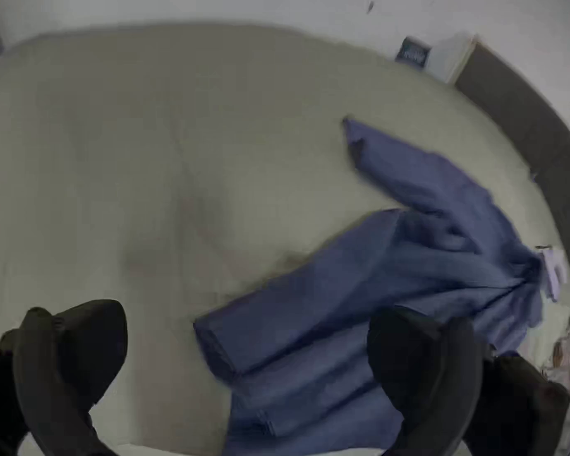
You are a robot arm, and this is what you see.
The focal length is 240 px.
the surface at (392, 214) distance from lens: 9.4 inches
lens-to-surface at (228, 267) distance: 7.2 inches
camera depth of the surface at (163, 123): 9.2 inches
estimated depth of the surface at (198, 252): 7.1 inches
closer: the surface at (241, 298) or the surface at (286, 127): the surface at (241, 298)
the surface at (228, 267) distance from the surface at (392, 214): 6.9 inches
